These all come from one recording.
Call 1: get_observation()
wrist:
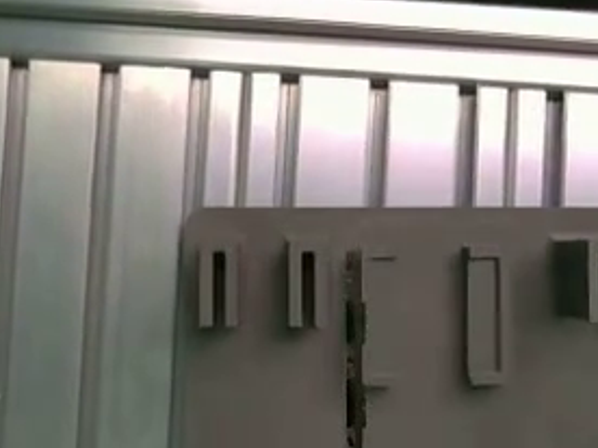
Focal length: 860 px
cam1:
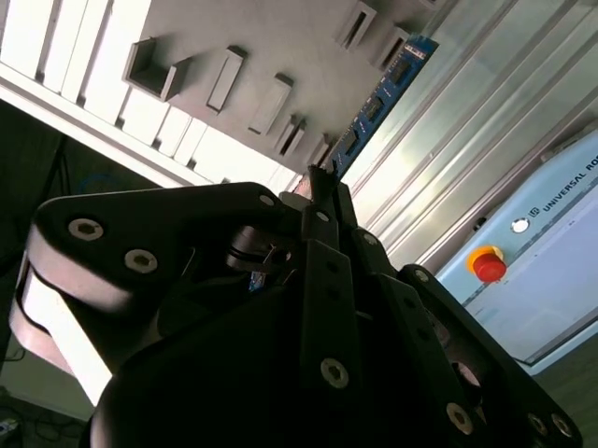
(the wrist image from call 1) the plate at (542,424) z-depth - 37.1 centimeters
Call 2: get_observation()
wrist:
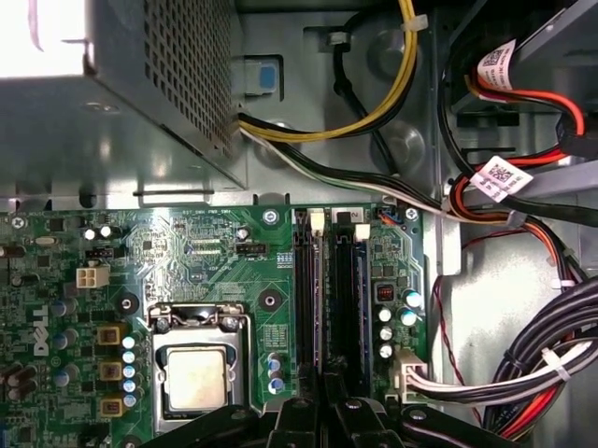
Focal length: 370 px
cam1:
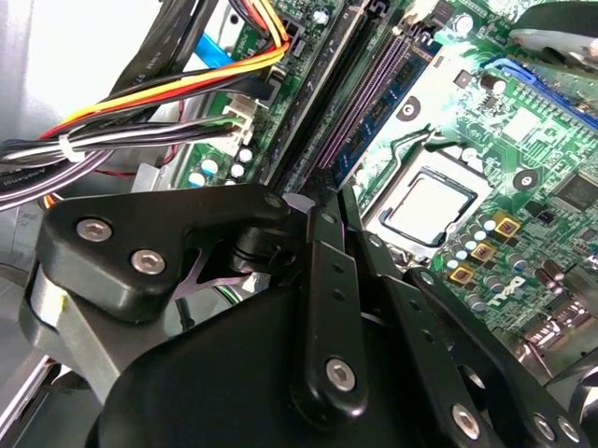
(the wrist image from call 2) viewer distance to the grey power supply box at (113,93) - 5.9 centimeters
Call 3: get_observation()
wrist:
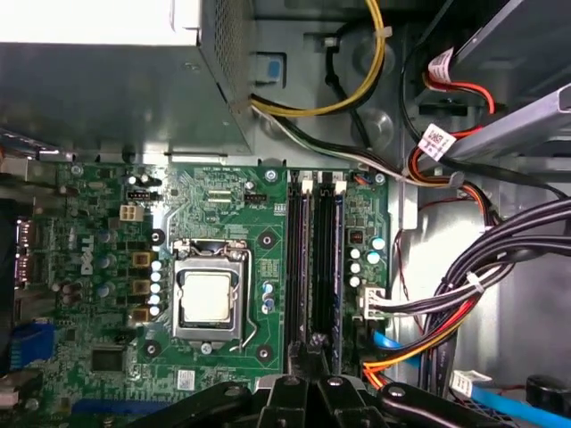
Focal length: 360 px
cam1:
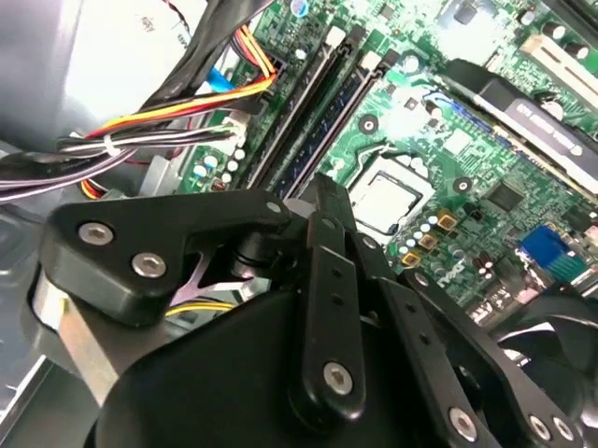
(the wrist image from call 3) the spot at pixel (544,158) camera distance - 19.6 centimeters
